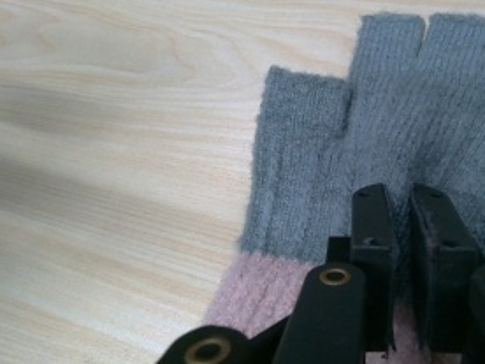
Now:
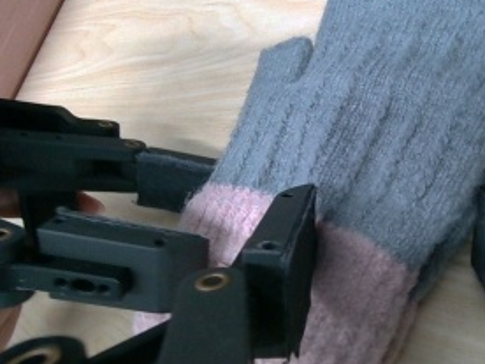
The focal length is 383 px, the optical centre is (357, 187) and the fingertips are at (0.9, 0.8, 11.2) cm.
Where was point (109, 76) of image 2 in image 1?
[50, 80]
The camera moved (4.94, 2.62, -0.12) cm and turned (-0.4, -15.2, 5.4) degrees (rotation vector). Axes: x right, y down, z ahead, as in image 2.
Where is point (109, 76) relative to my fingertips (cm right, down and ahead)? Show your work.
Same point in image 1: (50, 80)
Lens distortion: small
Without the rotation = (50, 80) rotated by (0.4, 15.2, -5.4) degrees = (183, 114)
Shift in x = 183 − 109 = 74 px
Pixels from centre = 183 − 357 = -174 px
Depth = (focal length × move right − pixels from centre × move ahead) / shift = (383 × 4.94 − (-174) × (-0.12)) / 74 = (1892.02 − 20.88) / 74 = 1871.14 / 74 = 25.3 cm
Right of the camera = (x − centre x) × depth / focal length = (109 − 357) × 25.3 / 383 = -16.4 cm
Down from the camera = (y − centre y) × depth / focal length = (76 − 187) × 25.3 / 383 = -7.3 cm
Offset = (right, down, depth) − fingertips = (-16.4, -7.3, 25.3) − (0.9, 0.8, 11.2) = (-17.3, -8.1, 14.1) cm
Would the fingertips close on that exact spot? no
